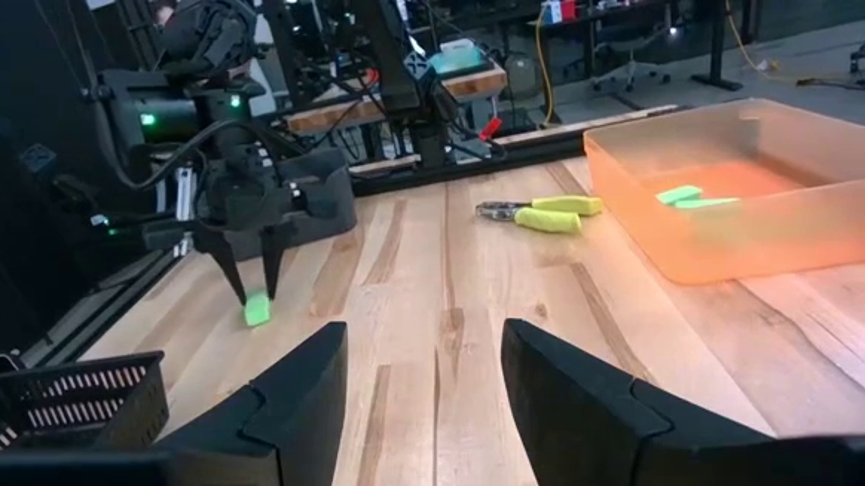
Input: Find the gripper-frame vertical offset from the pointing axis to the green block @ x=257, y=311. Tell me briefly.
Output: It's 15.0 centimetres down.
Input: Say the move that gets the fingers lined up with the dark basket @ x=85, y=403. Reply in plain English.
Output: 24.4 centimetres to the left and 17.0 centimetres down in the gripper's frame.
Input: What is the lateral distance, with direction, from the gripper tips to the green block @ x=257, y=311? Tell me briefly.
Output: Best guess: 14.1 centimetres to the left.
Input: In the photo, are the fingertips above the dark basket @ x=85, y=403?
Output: Yes.
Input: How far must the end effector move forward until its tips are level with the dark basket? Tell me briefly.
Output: It's 21.2 centimetres.
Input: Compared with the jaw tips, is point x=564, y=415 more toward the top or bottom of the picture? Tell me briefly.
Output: Point x=564, y=415 is closer to the bottom edge than the jaw tips.
